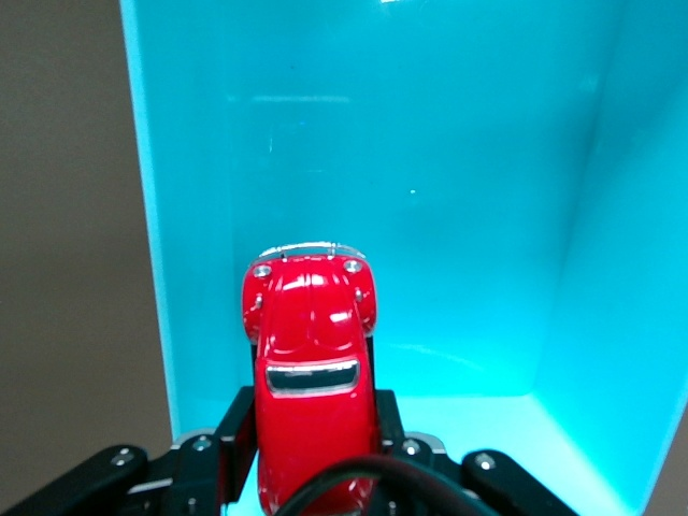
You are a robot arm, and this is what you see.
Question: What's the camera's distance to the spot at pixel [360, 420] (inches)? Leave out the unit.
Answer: 5.1

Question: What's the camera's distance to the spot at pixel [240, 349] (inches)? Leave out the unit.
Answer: 9.7

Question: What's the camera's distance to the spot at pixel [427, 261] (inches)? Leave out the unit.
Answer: 9.8

